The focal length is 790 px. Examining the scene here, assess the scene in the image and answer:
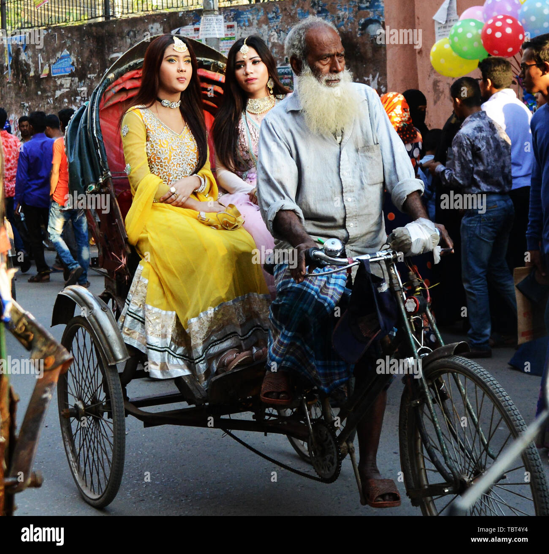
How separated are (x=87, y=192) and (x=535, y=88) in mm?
2430

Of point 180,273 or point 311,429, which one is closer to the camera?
point 311,429

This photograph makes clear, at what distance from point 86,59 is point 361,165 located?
14248 millimetres

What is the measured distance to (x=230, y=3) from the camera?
14758 mm

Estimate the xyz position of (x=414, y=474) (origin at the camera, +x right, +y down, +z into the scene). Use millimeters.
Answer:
(508, 715, 2857)

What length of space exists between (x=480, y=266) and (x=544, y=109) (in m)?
2.15

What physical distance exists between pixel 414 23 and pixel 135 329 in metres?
8.56

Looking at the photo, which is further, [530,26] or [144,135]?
[530,26]

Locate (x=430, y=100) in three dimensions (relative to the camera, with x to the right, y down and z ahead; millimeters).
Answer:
(2053, -2320, 10391)

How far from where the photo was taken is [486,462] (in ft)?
8.52

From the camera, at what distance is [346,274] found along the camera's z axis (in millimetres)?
3072

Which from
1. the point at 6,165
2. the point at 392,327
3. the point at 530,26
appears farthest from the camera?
the point at 6,165

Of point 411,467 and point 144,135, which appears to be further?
point 144,135

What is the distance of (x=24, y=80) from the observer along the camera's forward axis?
17266mm

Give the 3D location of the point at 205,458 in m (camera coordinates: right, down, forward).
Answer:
(-0.37, 0.98, 4.25)

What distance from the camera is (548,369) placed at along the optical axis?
201 cm

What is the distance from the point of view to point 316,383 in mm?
3143

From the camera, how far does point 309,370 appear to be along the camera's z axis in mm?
3158

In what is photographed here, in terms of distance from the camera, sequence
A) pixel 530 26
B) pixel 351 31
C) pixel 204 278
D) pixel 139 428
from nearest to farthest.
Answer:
pixel 204 278 → pixel 139 428 → pixel 530 26 → pixel 351 31

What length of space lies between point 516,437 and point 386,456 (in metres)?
1.83

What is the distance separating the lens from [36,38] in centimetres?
1695

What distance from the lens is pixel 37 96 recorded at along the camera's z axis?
17.0m
